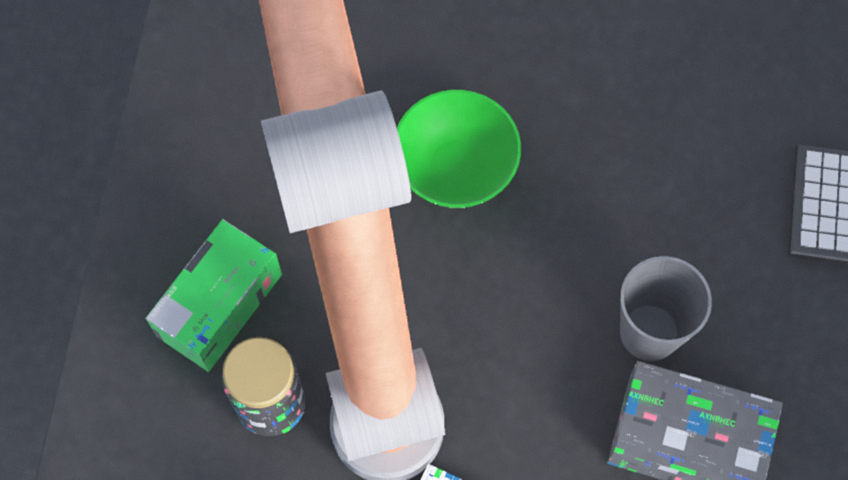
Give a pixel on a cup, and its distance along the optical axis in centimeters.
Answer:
(662, 307), 154.6 centimeters

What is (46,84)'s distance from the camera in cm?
269.1

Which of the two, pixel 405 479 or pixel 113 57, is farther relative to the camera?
pixel 113 57

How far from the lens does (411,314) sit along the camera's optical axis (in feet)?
5.092

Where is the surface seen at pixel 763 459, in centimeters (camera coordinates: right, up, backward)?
(33.5, -21.6, -143.6)

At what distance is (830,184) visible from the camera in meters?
1.588

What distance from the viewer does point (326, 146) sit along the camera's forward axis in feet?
3.543

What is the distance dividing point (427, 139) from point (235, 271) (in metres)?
0.270

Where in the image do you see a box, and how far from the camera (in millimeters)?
(215,295), 1488 millimeters

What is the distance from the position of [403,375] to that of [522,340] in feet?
0.804

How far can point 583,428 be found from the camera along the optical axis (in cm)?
150.9

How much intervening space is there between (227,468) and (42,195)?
49.55 inches

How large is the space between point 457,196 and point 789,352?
0.390 meters

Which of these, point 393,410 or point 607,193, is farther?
point 607,193

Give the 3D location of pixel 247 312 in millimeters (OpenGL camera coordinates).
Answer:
(-186, -76, -1533)

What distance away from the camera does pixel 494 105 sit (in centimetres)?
158.6

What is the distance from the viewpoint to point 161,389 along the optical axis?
152.4 centimetres

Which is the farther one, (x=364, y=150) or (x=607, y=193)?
(x=607, y=193)

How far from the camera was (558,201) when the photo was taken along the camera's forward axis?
1.597 m
